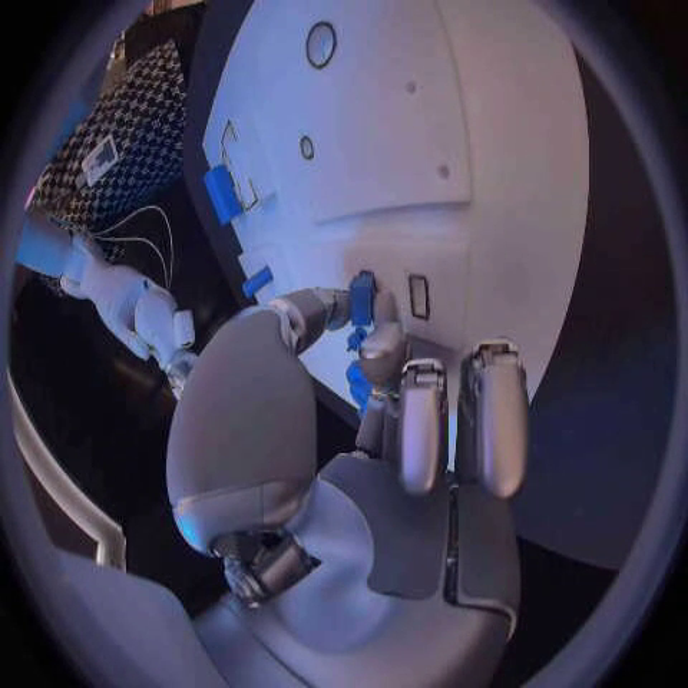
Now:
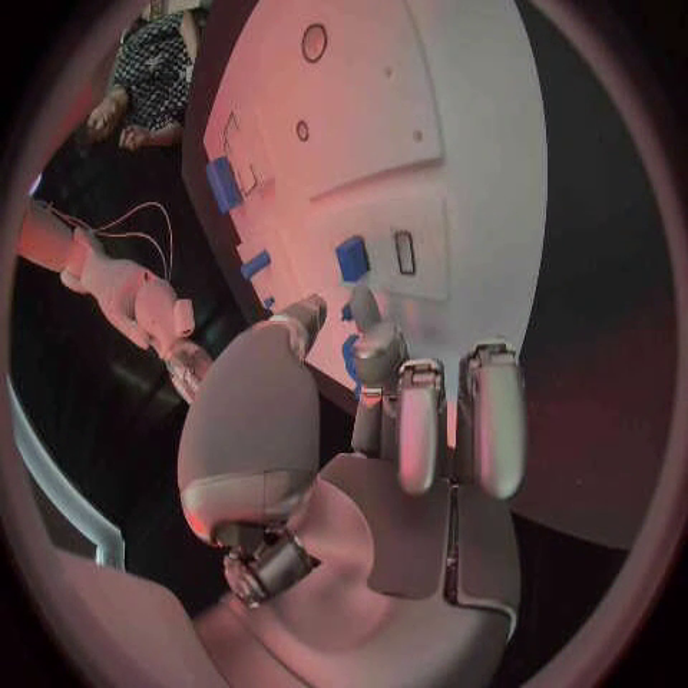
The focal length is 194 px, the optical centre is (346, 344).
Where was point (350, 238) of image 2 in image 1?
[359, 271]
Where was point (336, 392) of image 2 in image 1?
[339, 406]
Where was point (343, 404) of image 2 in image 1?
[346, 418]
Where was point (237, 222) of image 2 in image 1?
[238, 235]
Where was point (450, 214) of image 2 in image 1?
[473, 263]
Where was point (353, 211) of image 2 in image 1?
[363, 243]
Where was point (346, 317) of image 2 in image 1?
[352, 347]
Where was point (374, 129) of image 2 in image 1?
[392, 157]
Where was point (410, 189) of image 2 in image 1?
[430, 230]
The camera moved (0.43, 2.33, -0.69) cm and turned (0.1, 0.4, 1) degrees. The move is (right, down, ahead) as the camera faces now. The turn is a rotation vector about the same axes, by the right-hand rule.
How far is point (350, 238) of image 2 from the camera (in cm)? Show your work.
In image 1: (359, 271)
Lens distortion: too large to triangulate
Depth by eye ~ 13.2 cm
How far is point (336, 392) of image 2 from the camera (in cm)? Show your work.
In image 1: (339, 406)
Lens distortion: too large to triangulate
Depth by eye ~ 40.1 cm
